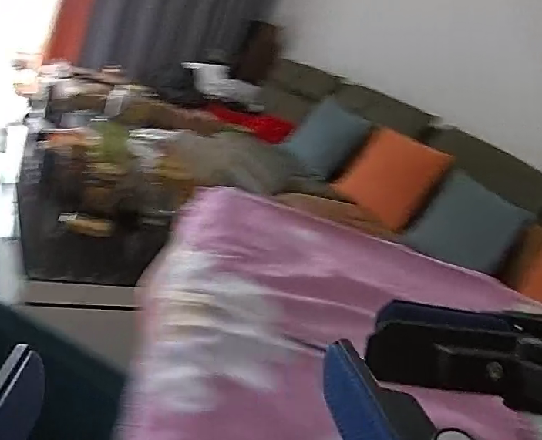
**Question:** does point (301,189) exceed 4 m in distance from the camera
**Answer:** Nope.

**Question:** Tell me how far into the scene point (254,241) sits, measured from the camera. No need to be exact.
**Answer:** About 0.4 m.

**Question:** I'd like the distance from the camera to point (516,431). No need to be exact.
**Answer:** About 0.3 m.

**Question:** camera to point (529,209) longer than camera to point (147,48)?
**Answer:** Nope.

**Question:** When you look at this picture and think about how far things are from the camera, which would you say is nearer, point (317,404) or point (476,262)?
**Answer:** Point (317,404).

